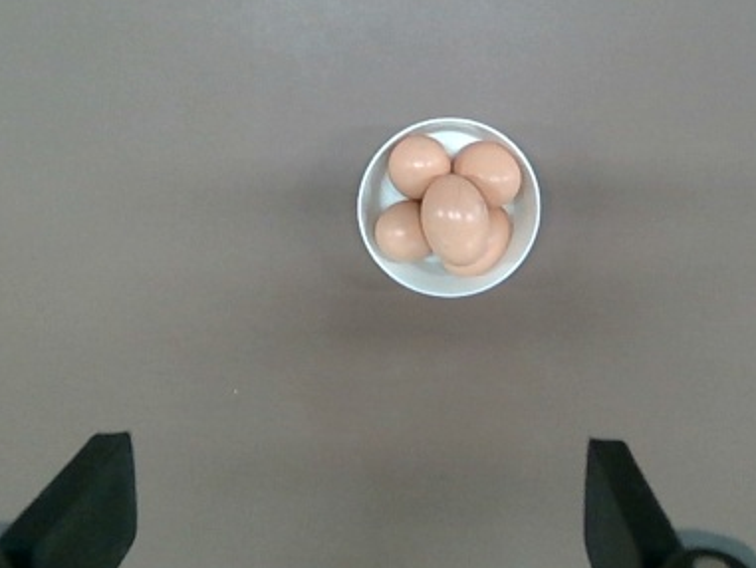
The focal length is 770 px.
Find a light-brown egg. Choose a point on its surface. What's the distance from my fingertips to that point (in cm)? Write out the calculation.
Where the fingertips would meet: pixel (367, 455), depth ≈ 16.4 cm
Light-brown egg: pixel (485, 163), depth ≈ 49.8 cm
Ahead = object depth − fingertip depth = 49.8 − 16.4 = 33.4 cm
Right of the fingertips ≈ 5.4 cm
Down from the fingertips ≈ -6.8 cm
Straight-line distance = √(ahead² + right² + down²) = √(33.4² + 5.4² + (-6.8)²) = 34.5 cm
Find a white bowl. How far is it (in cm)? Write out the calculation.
Pixel: (423, 277)
Opposite edges: (358, 207), (538, 207)
Size in pixels = 538 − 358 = 180 px
Physical size ≈ 11.9 cm
Distance = focal length × physical size ÷ size in pixels = 770 × 11.9 ÷ 180 = 50.9 cm
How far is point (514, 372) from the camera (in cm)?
56.7
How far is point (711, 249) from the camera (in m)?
0.55
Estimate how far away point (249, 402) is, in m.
0.57
